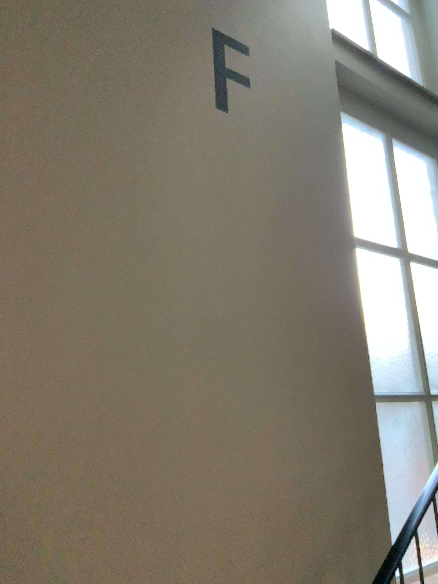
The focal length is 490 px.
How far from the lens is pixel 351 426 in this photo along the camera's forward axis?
2072 millimetres

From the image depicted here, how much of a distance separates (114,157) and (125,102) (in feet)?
0.77

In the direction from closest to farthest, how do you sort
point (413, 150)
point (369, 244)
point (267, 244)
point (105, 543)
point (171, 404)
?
point (105, 543) → point (171, 404) → point (267, 244) → point (369, 244) → point (413, 150)

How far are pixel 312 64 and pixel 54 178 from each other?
1.66 metres

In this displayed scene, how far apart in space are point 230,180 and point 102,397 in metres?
1.00

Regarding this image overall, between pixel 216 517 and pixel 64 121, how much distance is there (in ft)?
4.47

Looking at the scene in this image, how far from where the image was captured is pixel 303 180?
227 centimetres

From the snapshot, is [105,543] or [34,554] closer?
[34,554]

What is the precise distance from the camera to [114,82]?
5.70 ft

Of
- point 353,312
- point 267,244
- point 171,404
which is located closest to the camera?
point 171,404

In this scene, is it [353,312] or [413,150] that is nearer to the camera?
[353,312]

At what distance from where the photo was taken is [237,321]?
1.82 meters

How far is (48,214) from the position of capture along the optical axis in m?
1.46

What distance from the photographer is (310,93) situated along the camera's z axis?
2.47 metres

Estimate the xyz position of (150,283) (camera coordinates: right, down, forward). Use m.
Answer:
(-0.22, -0.01, 1.63)

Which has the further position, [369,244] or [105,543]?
[369,244]

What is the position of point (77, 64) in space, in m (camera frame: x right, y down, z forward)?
(-0.47, -0.75, 1.66)

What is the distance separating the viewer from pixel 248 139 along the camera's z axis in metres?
2.11

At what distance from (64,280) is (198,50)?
120 cm

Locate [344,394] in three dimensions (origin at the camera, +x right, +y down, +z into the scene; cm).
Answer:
(54, 46, 209)

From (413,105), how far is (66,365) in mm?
2991

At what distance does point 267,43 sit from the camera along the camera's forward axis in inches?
92.6

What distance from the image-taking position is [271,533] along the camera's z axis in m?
1.68
